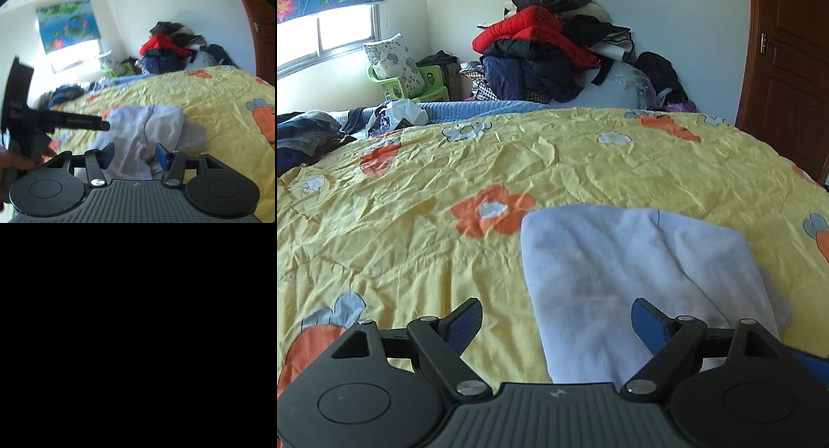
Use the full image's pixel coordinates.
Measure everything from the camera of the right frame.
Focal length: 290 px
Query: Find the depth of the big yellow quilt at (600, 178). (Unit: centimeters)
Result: 38.1
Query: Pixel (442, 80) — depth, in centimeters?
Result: 201.7
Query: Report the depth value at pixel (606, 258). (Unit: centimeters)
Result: 22.6
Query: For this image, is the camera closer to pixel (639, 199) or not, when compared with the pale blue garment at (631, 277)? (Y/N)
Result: N
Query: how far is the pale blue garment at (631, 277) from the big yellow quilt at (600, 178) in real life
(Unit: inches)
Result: 7.9
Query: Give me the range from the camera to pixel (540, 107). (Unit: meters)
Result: 0.643
